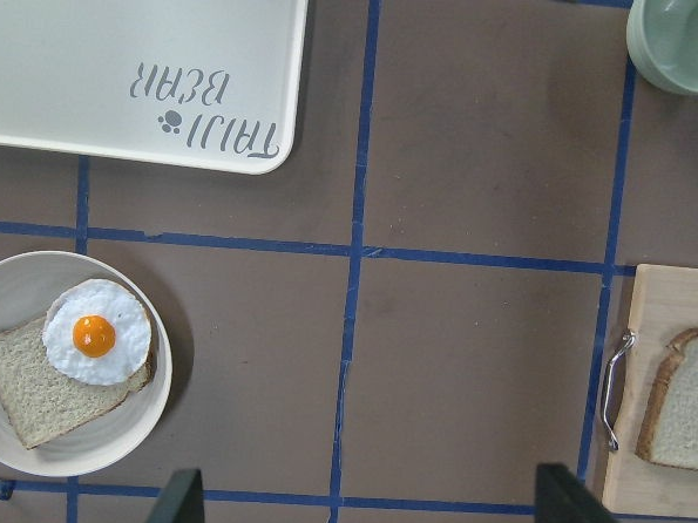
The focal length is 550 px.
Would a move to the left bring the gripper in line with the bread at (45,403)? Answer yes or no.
yes
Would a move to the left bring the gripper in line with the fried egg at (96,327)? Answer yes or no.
yes
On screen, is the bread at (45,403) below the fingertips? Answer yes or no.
no
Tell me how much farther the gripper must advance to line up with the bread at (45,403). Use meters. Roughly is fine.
approximately 0.30 meters
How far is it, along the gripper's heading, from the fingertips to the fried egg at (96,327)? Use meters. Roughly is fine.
approximately 0.29 meters
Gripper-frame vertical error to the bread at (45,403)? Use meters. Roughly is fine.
down by 0.08 meters
